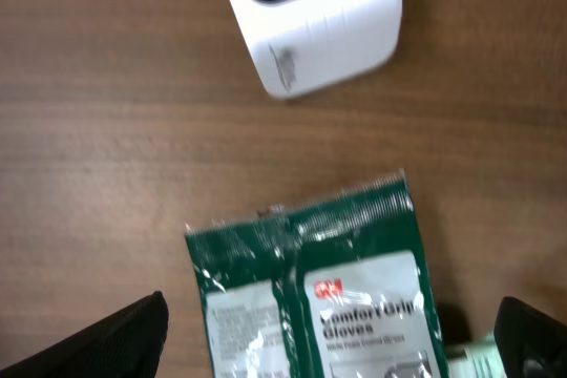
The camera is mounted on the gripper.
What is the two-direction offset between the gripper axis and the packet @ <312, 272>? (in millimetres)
The gripper should go 11 millimetres left and 47 millimetres down.
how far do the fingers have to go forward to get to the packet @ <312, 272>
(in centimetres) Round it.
8 centimetres from the fingertips.
